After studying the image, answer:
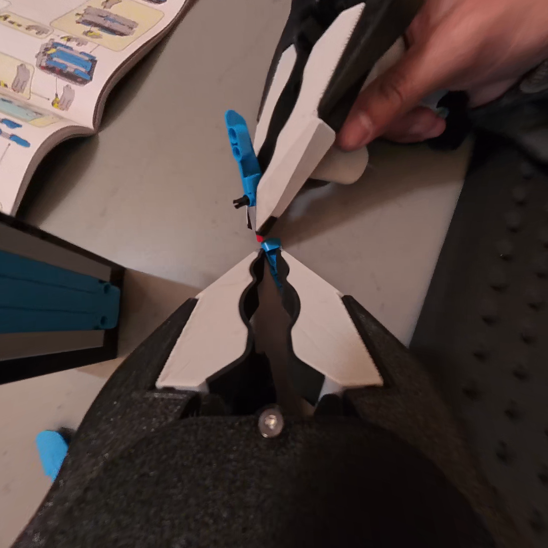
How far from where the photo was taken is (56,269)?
8.8 centimetres

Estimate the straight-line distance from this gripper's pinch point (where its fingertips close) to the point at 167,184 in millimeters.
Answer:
91

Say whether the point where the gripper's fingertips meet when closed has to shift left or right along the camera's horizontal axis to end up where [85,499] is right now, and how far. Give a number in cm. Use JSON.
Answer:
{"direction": "left", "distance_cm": 3.4}

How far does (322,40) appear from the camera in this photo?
0.102 meters

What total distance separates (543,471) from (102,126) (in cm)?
34.2

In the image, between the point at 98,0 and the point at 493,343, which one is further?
the point at 98,0

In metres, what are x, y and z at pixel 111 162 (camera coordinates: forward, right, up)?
(0.165, -0.116, 0.080)

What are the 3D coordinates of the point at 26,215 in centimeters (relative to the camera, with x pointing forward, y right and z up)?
(15.2, -16.4, 3.9)

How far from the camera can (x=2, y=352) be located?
6.9 cm

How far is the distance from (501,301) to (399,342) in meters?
0.113

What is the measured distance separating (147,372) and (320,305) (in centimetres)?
6.2

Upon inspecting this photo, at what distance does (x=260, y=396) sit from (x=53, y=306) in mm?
108

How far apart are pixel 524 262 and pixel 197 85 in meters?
0.265

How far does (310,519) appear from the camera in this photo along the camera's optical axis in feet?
0.128

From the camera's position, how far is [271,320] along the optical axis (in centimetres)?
14.7

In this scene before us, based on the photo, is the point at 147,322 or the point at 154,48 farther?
the point at 154,48

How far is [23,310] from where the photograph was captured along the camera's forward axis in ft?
0.247

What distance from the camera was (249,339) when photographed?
76 mm

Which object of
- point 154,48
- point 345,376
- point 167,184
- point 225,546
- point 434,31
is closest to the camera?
point 225,546

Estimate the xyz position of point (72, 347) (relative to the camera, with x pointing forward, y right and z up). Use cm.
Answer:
(9.5, -8.3, -3.0)

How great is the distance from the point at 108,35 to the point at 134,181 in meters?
0.121

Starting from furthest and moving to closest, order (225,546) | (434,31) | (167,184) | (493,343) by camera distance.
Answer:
(167,184), (493,343), (434,31), (225,546)

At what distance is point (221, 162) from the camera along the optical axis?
17.0 centimetres

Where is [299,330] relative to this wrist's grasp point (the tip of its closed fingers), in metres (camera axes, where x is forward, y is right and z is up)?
(-0.073, 0.009, -0.034)

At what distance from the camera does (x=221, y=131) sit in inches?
6.94

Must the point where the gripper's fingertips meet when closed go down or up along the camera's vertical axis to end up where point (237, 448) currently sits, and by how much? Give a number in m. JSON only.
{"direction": "down", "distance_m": 0.050}

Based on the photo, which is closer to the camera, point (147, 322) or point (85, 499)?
point (85, 499)
